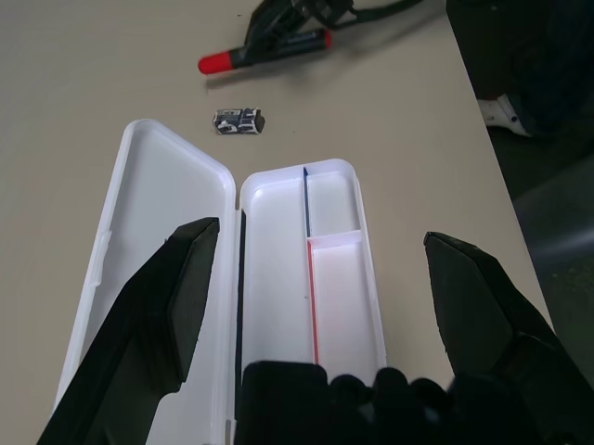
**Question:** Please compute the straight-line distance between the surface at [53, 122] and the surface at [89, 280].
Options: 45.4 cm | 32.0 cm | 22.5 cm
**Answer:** 32.0 cm

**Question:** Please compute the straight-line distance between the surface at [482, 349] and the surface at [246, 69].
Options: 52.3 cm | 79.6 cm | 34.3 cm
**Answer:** 34.3 cm

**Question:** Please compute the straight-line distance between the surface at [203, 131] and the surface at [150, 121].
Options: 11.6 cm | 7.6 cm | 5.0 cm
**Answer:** 11.6 cm

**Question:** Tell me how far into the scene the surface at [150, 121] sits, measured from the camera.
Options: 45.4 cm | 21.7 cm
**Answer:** 21.7 cm

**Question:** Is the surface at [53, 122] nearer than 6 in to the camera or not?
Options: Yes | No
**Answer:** No

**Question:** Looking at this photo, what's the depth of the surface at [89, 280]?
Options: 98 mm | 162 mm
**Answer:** 162 mm

